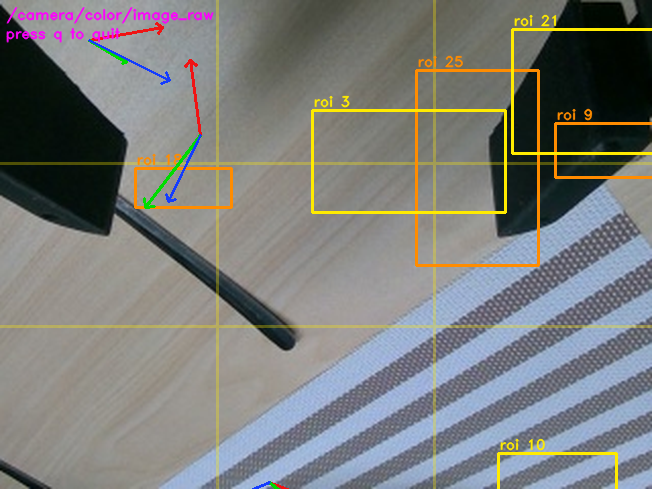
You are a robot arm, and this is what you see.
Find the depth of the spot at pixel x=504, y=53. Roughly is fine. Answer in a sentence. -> The camera is 122 mm from the spot at pixel x=504, y=53.
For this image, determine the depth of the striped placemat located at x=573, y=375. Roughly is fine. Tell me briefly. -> Depth: 174 mm.
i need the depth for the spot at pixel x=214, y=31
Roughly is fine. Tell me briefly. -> 129 mm or so.
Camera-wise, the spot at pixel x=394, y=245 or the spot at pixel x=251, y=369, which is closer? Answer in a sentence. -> The spot at pixel x=394, y=245 is closer to the camera.
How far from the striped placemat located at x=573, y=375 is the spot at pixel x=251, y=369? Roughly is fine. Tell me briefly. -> Around 134 mm, point to point.
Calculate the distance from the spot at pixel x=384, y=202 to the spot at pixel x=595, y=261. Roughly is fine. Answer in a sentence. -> It comes to 77 mm.
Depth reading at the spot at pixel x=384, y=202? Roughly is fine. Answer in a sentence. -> Its depth is about 148 mm.
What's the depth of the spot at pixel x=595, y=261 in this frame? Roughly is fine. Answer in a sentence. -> It's 149 mm away.
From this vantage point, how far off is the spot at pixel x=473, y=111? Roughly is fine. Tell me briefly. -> Looks like 131 mm.
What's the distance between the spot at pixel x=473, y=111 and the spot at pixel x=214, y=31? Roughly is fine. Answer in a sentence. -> The distance is about 80 mm.
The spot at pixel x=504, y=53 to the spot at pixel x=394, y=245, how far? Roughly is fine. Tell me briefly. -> Best guess: 69 mm.
